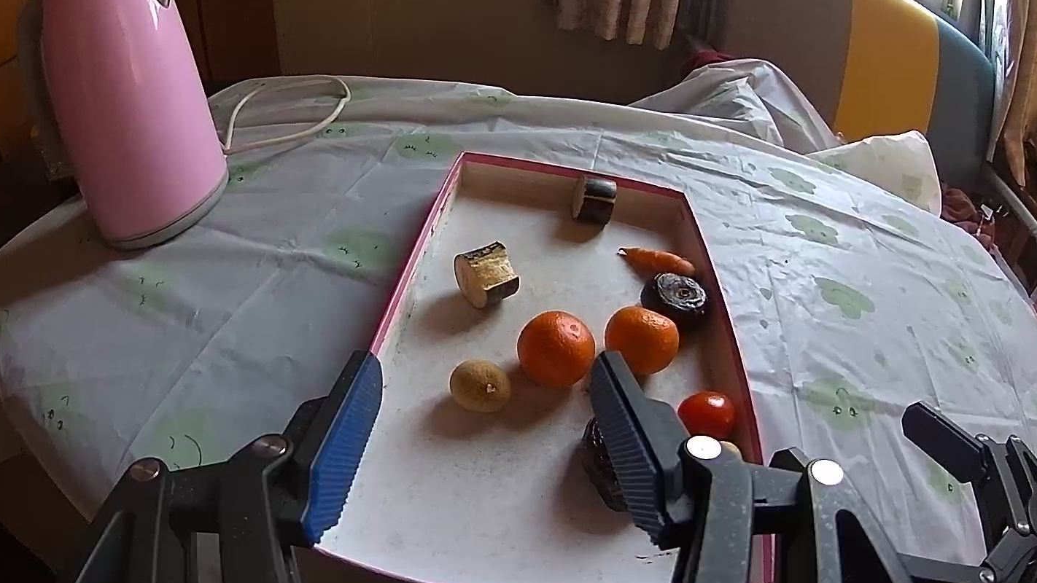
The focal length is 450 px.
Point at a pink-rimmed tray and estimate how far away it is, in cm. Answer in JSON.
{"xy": [464, 501], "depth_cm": 17.3}
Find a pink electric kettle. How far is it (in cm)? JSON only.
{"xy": [139, 162], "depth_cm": 26.7}
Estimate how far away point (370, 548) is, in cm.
15.1
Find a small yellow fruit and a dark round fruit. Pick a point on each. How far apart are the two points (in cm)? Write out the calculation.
Small yellow fruit: at (480, 386), depth ≈ 20.0 cm
Dark round fruit: at (678, 297), depth ≈ 25.3 cm
Offset across the image ≈ 12.4 cm
Depth offset = 25.3 - 20.0 = 5.3 cm
Distance = √(offset across the image² + depth offset²) = √(12.4² + 5.3²) = 13.5 cm
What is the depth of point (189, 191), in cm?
30.7
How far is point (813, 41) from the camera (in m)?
0.826
